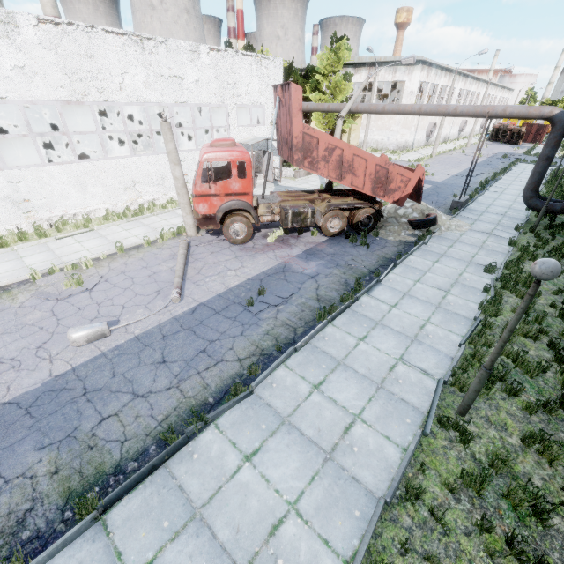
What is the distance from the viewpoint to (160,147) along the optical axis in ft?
76.9

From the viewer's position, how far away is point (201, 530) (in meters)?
4.06

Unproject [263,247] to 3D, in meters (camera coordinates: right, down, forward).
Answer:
(-0.82, -1.50, 12.16)

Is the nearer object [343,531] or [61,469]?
[343,531]

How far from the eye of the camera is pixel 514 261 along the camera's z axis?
1094 cm

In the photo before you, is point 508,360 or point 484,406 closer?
point 484,406

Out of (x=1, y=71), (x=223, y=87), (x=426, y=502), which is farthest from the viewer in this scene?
(x=223, y=87)

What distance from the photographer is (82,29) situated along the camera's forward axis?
11.9 meters

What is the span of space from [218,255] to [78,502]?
28.1ft

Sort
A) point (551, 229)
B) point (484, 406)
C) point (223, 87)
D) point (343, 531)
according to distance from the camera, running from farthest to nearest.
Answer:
point (223, 87) > point (551, 229) > point (484, 406) > point (343, 531)

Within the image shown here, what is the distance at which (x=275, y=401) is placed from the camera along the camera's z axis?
230 inches

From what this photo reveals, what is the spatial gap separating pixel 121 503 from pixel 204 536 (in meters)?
1.42

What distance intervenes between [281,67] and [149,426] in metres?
23.3

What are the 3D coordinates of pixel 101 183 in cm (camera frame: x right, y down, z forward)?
(-926, -505, 1449)

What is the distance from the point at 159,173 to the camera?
16.4m

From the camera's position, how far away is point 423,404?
5.84 metres

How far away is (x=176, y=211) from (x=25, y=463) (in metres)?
13.3

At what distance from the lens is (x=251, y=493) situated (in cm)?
445

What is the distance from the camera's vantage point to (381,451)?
16.5 feet

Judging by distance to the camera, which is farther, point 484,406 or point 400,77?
point 400,77

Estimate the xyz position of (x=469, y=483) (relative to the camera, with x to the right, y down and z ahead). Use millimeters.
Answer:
(3001, 3227, 4520)

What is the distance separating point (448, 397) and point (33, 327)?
10438 mm

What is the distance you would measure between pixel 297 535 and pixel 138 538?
7.34 ft
